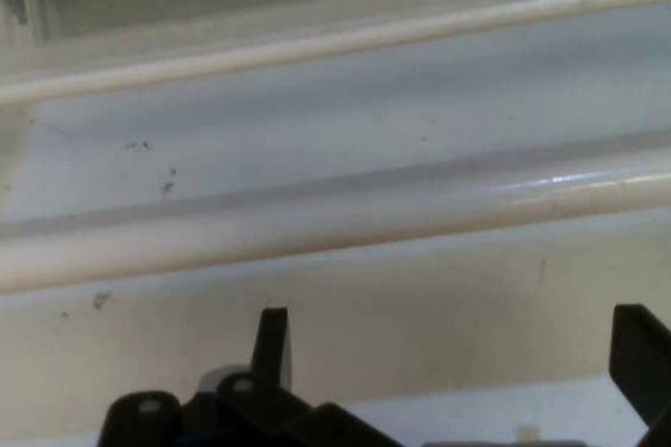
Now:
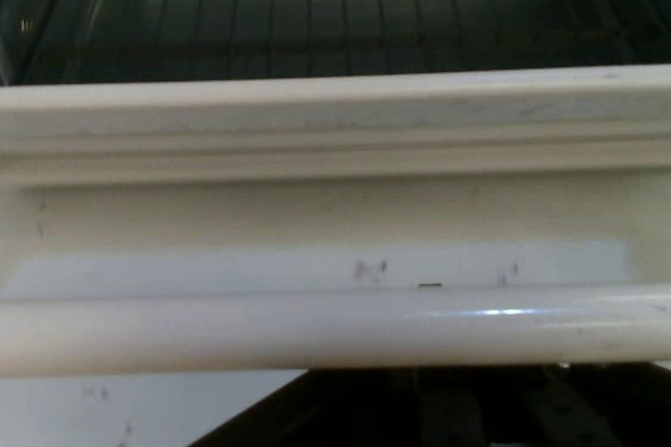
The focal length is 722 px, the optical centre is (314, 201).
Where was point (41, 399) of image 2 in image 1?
[89, 161]
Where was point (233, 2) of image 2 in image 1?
out of view
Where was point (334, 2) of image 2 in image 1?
out of view
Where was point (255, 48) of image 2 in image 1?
out of view
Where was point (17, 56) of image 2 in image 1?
out of view
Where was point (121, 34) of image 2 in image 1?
out of view
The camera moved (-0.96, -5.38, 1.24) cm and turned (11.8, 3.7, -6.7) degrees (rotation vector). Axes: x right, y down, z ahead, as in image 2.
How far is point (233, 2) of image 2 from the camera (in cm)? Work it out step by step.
In image 1: out of view, so can't triangulate
Depth ≈ 55.4 cm
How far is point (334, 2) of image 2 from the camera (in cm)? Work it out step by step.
In image 1: out of view, so can't triangulate
Depth ≈ 55.3 cm
